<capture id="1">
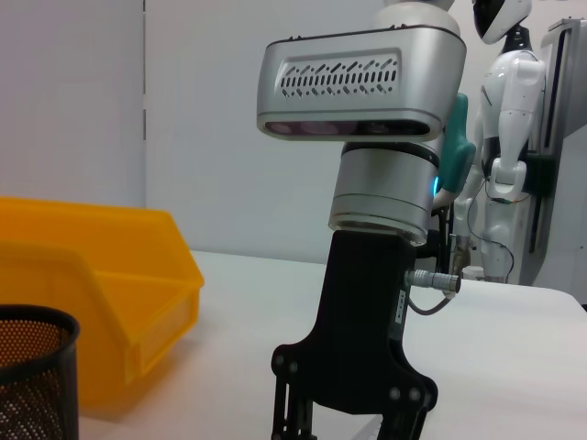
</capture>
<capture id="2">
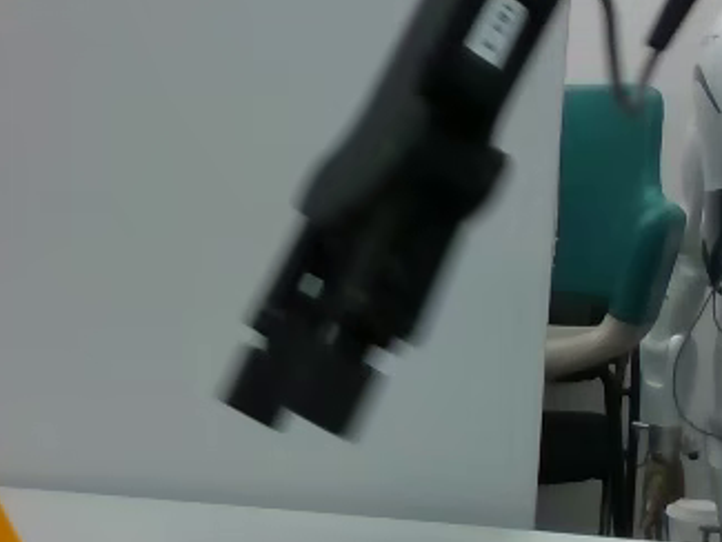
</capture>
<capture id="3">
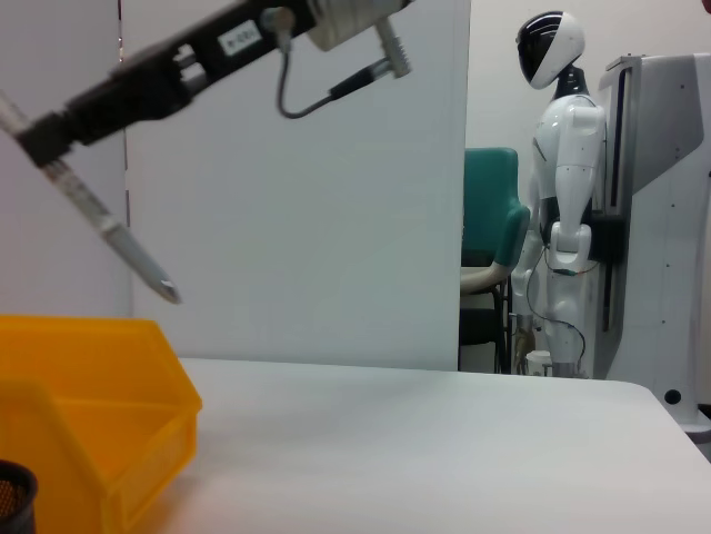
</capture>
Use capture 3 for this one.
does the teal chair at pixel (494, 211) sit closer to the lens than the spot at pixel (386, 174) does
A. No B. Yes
A
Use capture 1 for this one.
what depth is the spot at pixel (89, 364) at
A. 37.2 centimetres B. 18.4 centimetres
A
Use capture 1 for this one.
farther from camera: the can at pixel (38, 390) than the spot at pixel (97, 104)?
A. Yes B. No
B
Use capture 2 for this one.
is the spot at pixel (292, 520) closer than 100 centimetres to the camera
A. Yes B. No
A
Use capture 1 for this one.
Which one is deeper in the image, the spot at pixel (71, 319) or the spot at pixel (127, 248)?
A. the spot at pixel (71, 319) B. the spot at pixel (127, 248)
B
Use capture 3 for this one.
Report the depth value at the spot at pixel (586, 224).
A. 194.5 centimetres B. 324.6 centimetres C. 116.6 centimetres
A
